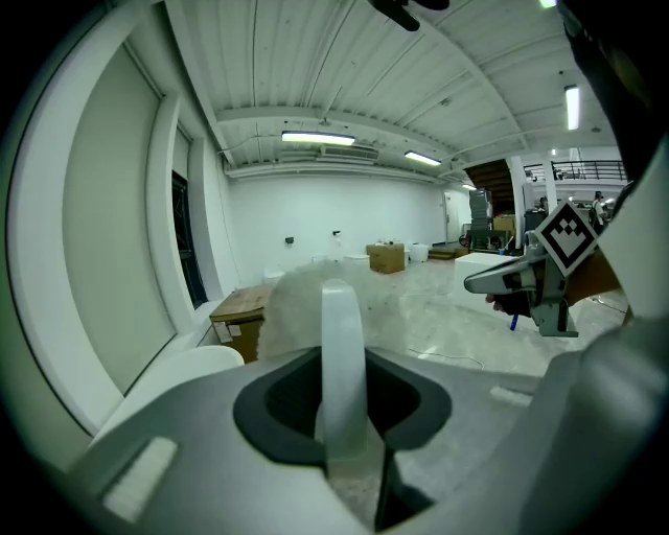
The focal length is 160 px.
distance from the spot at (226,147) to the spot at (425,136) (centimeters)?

343.5 centimeters

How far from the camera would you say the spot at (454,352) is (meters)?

0.978 meters

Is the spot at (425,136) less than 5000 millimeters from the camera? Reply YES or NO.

YES

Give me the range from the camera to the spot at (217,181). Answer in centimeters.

189.3 centimeters

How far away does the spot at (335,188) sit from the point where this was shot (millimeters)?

3269 millimeters

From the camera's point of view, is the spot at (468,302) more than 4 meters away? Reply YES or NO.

NO

